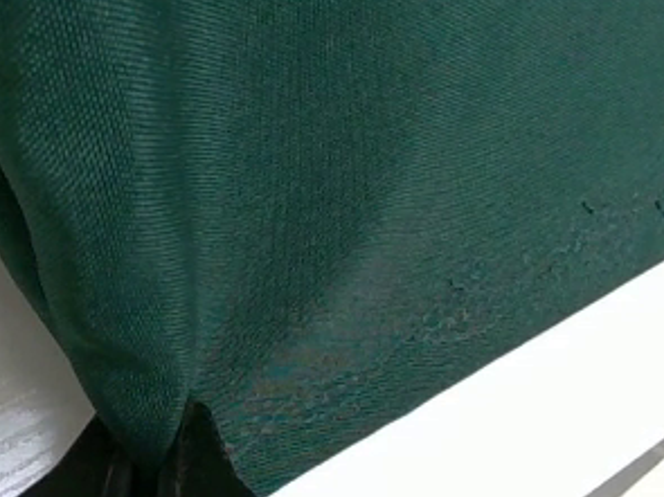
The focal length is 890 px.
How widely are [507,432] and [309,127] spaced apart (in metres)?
0.155

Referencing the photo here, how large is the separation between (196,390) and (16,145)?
0.194ft

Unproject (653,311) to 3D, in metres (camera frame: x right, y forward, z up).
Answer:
(0.095, 0.282, -0.020)

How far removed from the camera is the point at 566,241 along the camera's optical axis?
208 mm

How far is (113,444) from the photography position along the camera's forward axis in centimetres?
11.3

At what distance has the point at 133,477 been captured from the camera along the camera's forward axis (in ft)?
0.383

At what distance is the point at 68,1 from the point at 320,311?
7.9 cm

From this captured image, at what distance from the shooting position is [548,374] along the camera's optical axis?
0.257 meters

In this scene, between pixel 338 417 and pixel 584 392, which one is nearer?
pixel 338 417

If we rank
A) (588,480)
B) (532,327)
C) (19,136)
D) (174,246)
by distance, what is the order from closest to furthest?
(19,136), (174,246), (532,327), (588,480)

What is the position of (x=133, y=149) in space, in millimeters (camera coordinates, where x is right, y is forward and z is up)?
(-25, 112, 13)

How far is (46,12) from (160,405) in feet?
0.193

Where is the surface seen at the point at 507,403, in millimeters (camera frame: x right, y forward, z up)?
(47, 251, -43)

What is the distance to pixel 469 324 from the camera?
19.6 centimetres

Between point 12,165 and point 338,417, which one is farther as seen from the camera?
point 338,417

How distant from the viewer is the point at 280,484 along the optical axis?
0.568ft

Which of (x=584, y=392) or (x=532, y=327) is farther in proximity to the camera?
(x=584, y=392)

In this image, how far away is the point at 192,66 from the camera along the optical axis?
0.380 feet

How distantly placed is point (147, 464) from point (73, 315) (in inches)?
0.95

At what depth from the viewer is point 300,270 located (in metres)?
0.150

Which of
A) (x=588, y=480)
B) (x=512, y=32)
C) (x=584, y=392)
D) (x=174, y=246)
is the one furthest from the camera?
(x=588, y=480)

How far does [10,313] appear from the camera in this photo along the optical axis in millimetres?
120
